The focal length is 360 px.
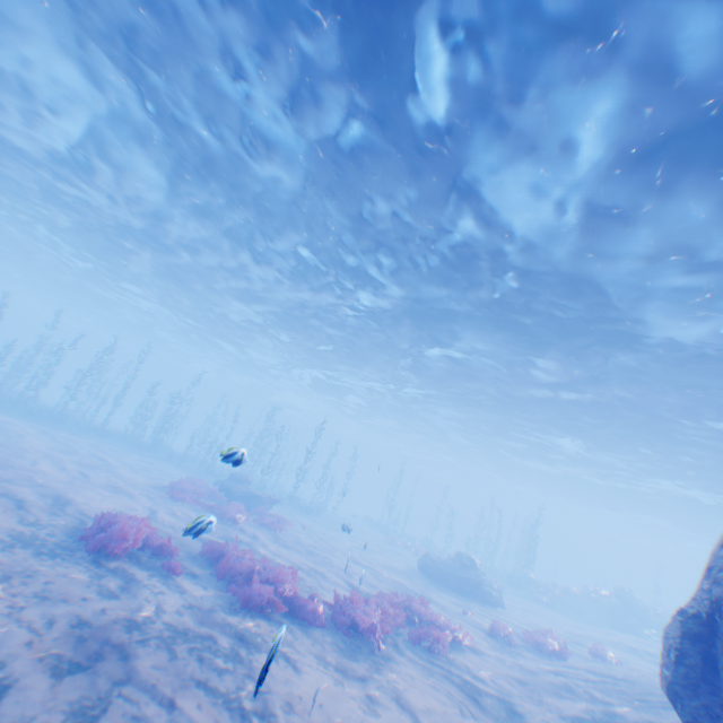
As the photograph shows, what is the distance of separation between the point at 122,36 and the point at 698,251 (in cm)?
1772

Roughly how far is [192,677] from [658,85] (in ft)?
44.8

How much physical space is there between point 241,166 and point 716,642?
17.6 metres

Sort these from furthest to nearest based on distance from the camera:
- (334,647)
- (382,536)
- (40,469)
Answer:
(382,536)
(40,469)
(334,647)

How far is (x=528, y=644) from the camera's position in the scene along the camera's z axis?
49.9 ft

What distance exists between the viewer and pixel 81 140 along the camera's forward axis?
15.7 metres

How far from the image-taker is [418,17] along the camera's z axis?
7.67m

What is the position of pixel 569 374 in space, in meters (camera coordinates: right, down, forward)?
(11.21, 0.70, 19.44)

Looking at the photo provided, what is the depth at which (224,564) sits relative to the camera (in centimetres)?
982

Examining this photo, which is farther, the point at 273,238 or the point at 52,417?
the point at 52,417

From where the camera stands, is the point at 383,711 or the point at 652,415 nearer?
the point at 383,711

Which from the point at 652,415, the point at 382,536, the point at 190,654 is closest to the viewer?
the point at 190,654

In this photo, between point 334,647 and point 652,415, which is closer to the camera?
point 334,647

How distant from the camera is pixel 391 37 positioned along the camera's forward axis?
8.18 m

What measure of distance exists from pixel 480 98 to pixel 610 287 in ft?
26.4

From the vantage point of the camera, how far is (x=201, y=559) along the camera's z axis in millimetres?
10562

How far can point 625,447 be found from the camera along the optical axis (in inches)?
1045

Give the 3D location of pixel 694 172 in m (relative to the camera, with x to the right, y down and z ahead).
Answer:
(7.83, -4.45, 8.51)

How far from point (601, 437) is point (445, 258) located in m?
20.9

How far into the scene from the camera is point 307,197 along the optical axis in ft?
45.8

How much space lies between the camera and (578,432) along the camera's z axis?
26922 mm

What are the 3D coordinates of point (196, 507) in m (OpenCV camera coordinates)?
(-7.75, 6.85, 16.94)

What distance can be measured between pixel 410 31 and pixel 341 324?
17.1 m
